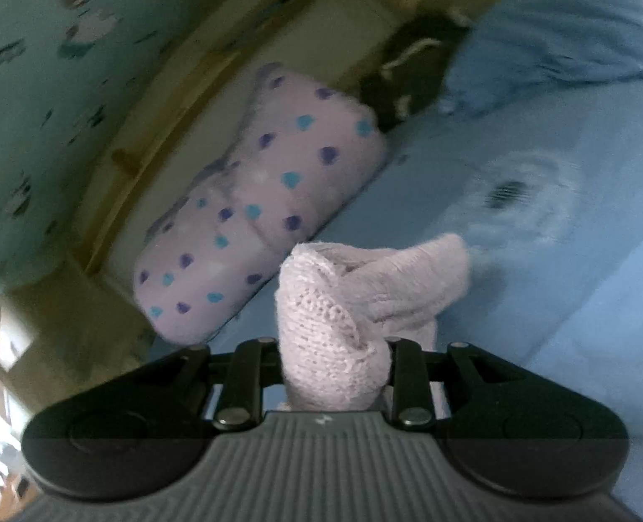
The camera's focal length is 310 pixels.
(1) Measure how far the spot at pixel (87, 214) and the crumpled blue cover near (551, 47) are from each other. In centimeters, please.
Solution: Approximately 183.4cm
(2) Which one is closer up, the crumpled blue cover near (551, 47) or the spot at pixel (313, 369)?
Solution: The spot at pixel (313, 369)
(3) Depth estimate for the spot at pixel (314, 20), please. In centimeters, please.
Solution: Approximately 101.9cm
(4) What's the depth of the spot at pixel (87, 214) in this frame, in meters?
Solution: Approximately 1.259m
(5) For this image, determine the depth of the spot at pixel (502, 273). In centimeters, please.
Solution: Approximately 24.2cm
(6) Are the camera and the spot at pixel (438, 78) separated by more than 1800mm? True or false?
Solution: False
